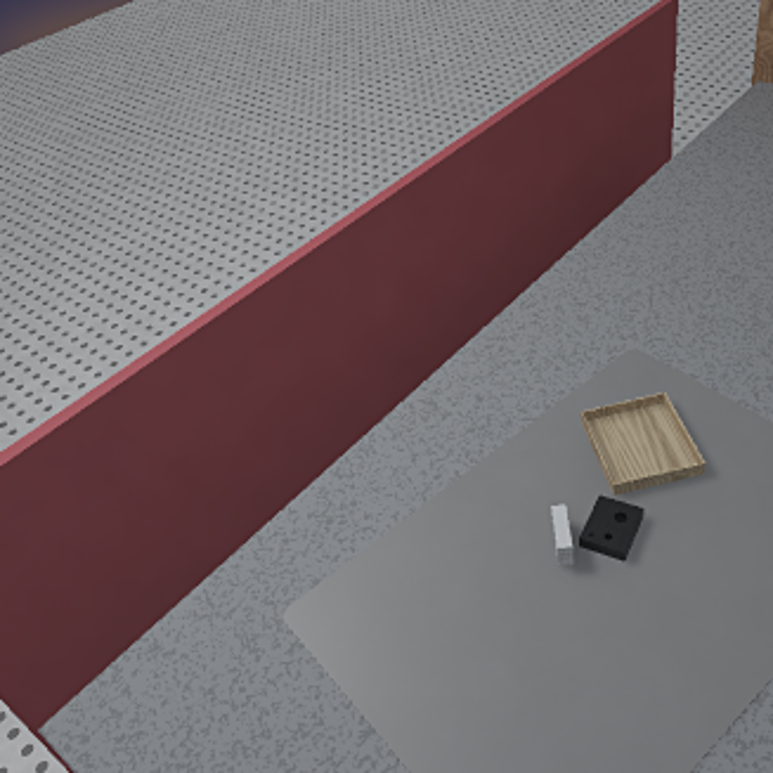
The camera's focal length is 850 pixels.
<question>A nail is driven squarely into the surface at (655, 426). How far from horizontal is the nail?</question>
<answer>90°.</answer>
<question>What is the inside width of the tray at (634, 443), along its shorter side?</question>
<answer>10.0 centimetres.</answer>
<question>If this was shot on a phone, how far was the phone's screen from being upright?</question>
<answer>42°.</answer>
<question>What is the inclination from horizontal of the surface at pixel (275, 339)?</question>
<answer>90°.</answer>
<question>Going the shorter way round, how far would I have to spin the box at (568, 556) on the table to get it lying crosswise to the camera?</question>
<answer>88°.</answer>
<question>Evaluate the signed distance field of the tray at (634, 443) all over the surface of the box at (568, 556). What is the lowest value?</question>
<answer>6.1 centimetres.</answer>
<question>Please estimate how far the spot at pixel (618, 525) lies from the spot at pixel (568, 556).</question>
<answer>6.4 centimetres.</answer>
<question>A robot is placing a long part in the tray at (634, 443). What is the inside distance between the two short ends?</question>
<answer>11.3 centimetres.</answer>
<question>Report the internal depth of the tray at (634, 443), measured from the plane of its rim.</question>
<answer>1.5 centimetres.</answer>
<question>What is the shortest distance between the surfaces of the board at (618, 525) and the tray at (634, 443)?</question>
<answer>1.5 centimetres.</answer>
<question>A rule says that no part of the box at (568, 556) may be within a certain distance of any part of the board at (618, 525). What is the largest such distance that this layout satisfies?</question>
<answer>0.8 centimetres.</answer>
